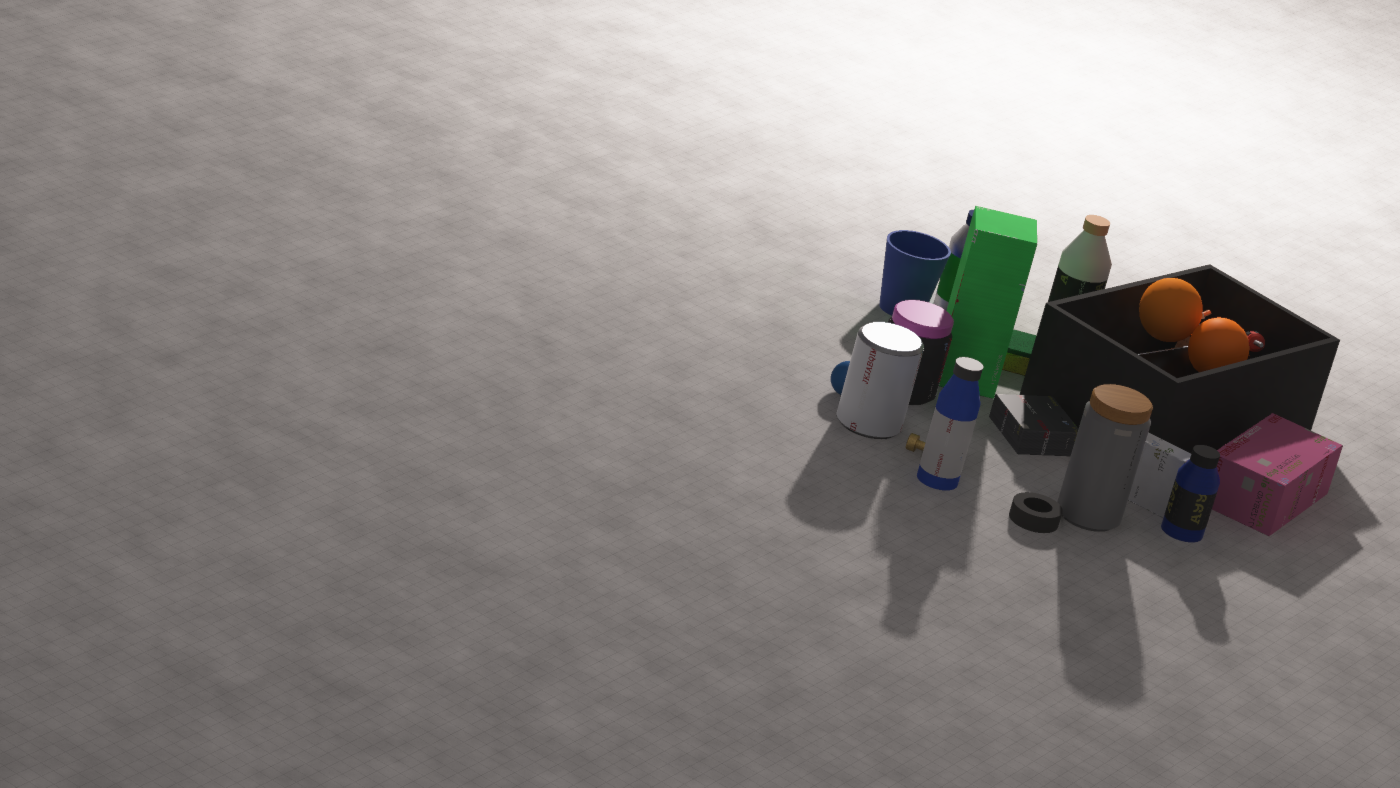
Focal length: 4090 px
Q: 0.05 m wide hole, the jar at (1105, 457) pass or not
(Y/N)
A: N.
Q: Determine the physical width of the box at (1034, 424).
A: 0.09 m.
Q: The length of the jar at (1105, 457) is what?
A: 0.16 m.
